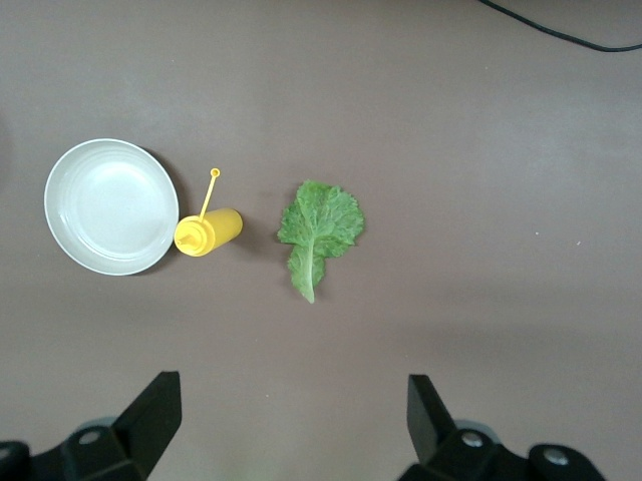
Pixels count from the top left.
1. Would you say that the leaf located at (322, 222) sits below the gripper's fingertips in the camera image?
No.
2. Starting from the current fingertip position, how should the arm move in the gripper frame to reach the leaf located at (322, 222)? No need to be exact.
Relative to the gripper's fingertips, the leaf located at (322, 222) is positioned 1 cm right, 4 cm up and 40 cm forward.
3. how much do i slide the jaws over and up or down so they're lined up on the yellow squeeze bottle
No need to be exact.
To center the yellow squeeze bottle on the tool axis, the gripper moves 13 cm left and 4 cm up.
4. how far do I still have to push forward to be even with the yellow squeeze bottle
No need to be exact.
Along the gripper's pointing direction, the yellow squeeze bottle lies ahead of the fingertips by 28 cm.
